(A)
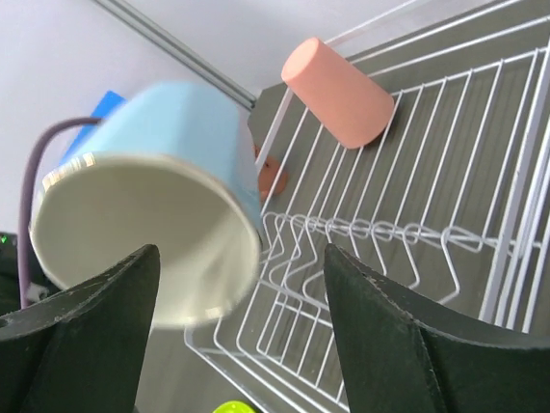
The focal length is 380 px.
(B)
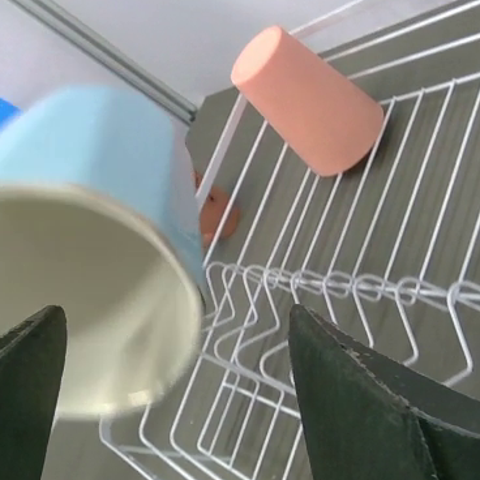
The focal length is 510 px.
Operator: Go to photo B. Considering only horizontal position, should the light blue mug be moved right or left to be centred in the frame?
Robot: right
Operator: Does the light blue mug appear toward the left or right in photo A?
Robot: left
